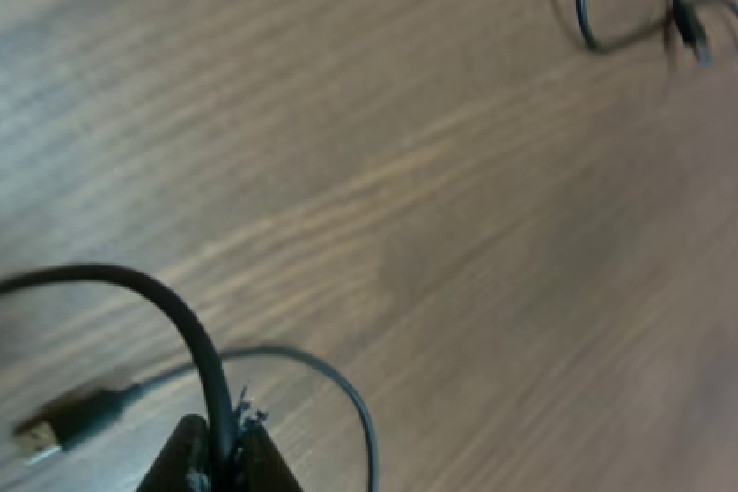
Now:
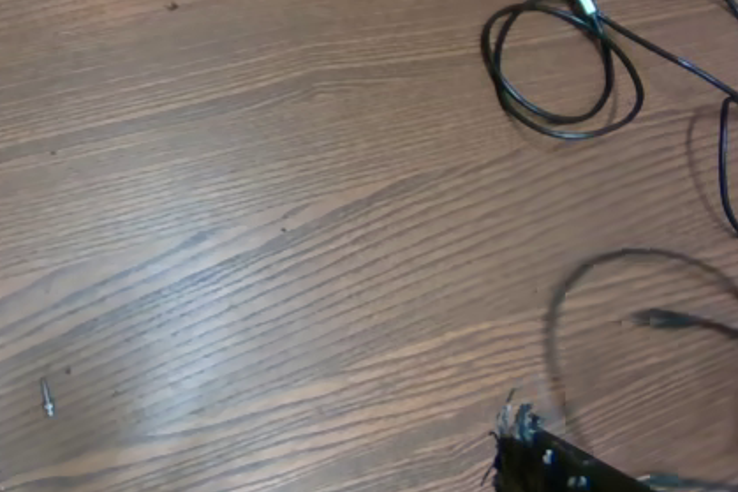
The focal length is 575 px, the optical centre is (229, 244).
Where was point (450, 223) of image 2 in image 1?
[200, 54]
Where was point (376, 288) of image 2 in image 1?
[71, 190]
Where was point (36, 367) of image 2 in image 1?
out of view
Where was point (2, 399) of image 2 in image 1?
out of view
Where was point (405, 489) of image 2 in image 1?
out of view
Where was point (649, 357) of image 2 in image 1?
[484, 229]
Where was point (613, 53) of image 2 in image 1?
out of view
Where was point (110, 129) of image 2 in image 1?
out of view
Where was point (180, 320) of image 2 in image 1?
out of view
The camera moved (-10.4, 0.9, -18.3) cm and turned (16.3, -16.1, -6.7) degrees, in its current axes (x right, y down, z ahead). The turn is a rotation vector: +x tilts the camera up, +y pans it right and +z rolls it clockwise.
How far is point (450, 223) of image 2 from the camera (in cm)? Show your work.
Match in image 1: (200, 54)
Lens distortion: small
With the camera's turn undone = (200, 54) rotated by (-16.3, 16.1, 6.7) degrees = (375, 229)
Disparity in x = 375 - 450 = -75 px
Pixels from centre = 375 - 229 = 146 px
Depth = (focal length * move right - pixels from centre * move ahead) / disparity = (575 * (-10.4) - 146 * (-18.3)) / (-75) = (-5980 - (-2671.8)) / (-75) = -3308.2 / (-75) = 44.1 cm
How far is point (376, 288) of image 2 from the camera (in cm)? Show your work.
Match in image 1: (71, 190)
Lens distortion: small
With the camera's turn undone = (71, 190) rotated by (-16.3, 16.1, 6.7) degrees = (234, 346)
Disparity in x = 234 - 376 = -142 px
Pixels from centre = 234 - 229 = 5 px
Depth = (focal length * move right - pixels from centre * move ahead) / disparity = (575 * (-10.4) - 5 * (-18.3)) / (-142) = (-5980 - (-91.5)) / (-142) = -5888.5 / (-142) = 41.5 cm
